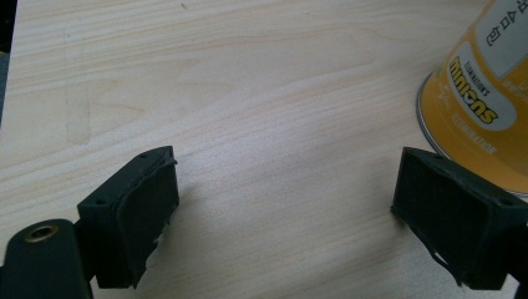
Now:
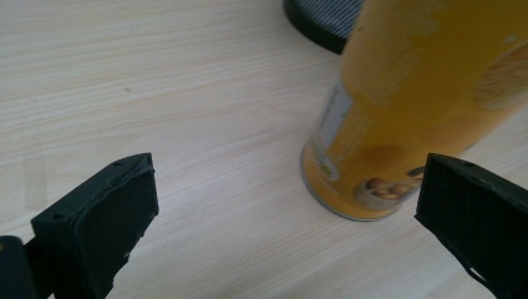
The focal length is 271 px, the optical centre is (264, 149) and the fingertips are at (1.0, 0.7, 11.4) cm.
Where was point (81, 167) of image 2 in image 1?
[129, 96]
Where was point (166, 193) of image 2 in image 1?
[233, 135]
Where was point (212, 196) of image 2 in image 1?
[294, 142]
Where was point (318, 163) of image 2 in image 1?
[466, 102]
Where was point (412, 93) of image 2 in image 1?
out of view
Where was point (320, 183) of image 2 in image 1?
[461, 134]
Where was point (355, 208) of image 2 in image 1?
[522, 176]
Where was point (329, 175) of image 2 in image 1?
[490, 119]
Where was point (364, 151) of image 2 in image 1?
out of view
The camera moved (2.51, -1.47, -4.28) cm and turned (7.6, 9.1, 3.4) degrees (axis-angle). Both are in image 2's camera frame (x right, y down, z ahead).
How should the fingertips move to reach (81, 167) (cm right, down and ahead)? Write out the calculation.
In image 1: (129, 96)
Lens distortion: small
Corrected for the turn = (129, 96) rotated by (-7.6, -9.1, -3.4) degrees = (71, 139)
Shift in y = 139 - 167 = -28 px
Pixels from centre = 139 - 149 = -10 px
Depth = (focal length · move down - pixels from centre · move ahead) / shift = (271 · (-1.47) - (-10) · (-4.28)) / (-28) = (-398.37 - 42.8) / (-28) = -441.17 / (-28) = 15.8 cm
Right of the camera = (x - centre x) · depth / focal length = (81 - 264) · 15.8 / 271 = -10.7 cm
Down from the camera = (y - centre y) · depth / focal length = (167 - 149) · 15.8 / 271 = 1.0 cm
Offset = (right, down, depth) - fingertips = (-10.7, 1.0, 15.8) - (1.0, 0.7, 11.4) = (-11.7, 0.3, 4.4) cm
Is that point where the fingertips would close? no
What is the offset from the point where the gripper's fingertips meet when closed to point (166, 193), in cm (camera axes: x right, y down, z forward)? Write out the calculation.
In image 1: (233, 135)
Lens distortion: small
Corrected for the turn = (233, 135) rotated by (-7.6, -9.1, -3.4) degrees = (188, 174)
Shift in x = 188 - 166 = 22 px
Pixels from centre = 188 - 264 = -76 px
Depth = (focal length · move right - pixels from centre · move ahead) / shift = (271 · 2.51 - (-76) · (-4.28)) / 22 = (680.21 - 325.28) / 22 = 354.93 / 22 = 16.1 cm
Right of the camera = (x - centre x) · depth / focal length = (166 - 264) · 16.1 / 271 = -5.8 cm
Down from the camera = (y - centre y) · depth / focal length = (193 - 149) · 16.1 / 271 = 2.6 cm
Offset = (right, down, depth) - fingertips = (-5.8, 2.6, 16.1) - (1.0, 0.7, 11.4) = (-6.8, 1.9, 4.7) cm
Is that point where the fingertips would close? no
